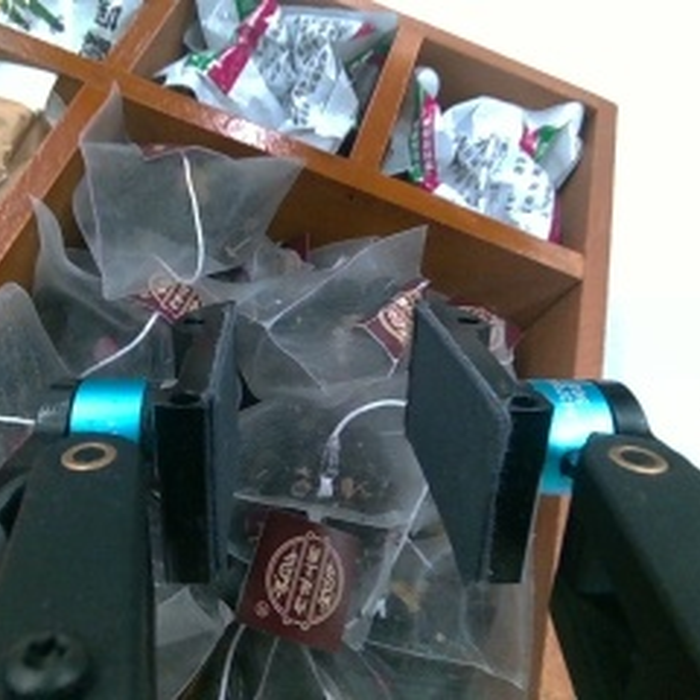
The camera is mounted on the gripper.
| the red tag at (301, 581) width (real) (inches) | 0.7 |
